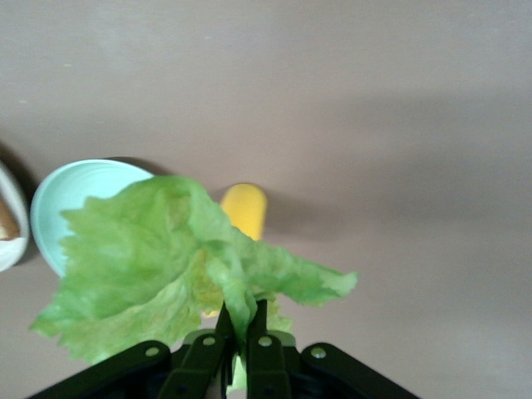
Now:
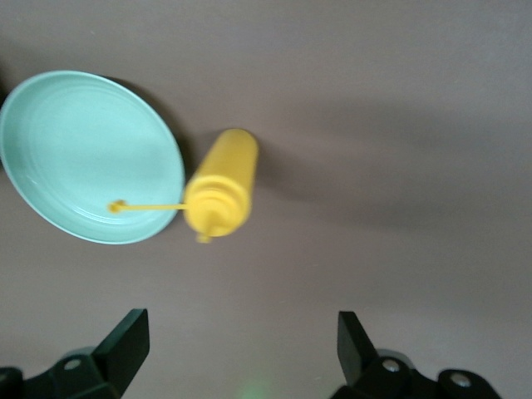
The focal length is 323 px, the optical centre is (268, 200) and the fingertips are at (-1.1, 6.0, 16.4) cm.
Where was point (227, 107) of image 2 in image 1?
[230, 165]
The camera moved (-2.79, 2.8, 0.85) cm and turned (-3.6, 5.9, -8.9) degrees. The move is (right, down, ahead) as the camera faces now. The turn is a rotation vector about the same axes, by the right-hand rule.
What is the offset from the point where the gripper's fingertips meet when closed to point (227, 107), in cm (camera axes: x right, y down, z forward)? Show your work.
Same point in image 1: (230, 165)
Lens distortion: small
With the camera's turn undone = (230, 165) rotated by (3.6, -5.9, 8.9) degrees = (203, 135)
Disparity in y = 135 − 107 = 28 px
Pixels from centre = 135 − 200 = -65 px
Depth = (focal length × move down − pixels from centre × move ahead) / disparity = (323 × 2.8 − (-65) × 0.85) / 28 = (904.4 − (-55.25)) / 28 = 959.65 / 28 = 34.3 cm
Right of the camera = (x − centre x) × depth / focal length = (227 − 268) × 34.3 / 323 = -4.4 cm
Down from the camera = (y − centre y) × depth / focal length = (107 − 200) × 34.3 / 323 = -9.9 cm
Offset = (right, down, depth) − fingertips = (-4.4, -9.9, 34.3) − (-1.1, 6.0, 16.4) = (-3.3, -15.9, 17.9) cm
Between the fingers? no
